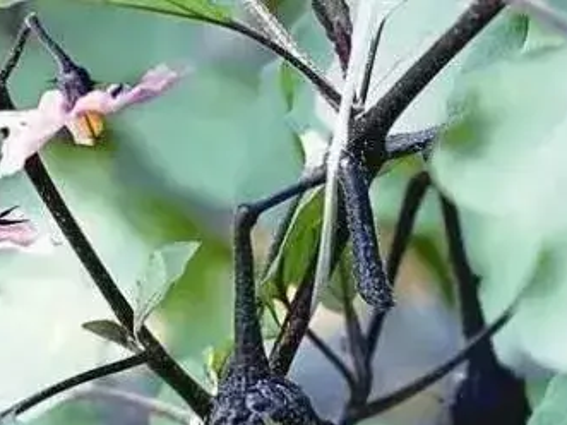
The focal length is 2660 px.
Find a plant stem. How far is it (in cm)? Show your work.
Position in the image: (113, 290)
Opposite edges: (24, 163), (202, 413)
Size in the image = √((202 − 24)² + (413 − 163)²) = 307 px
True size ≈ 8.1 cm
Distance = focal length × true size ÷ size in the image = 2660 × 8.1 ÷ 307 = 70.2 cm
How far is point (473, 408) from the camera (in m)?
0.85
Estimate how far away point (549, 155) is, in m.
0.58
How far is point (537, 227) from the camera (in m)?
0.58
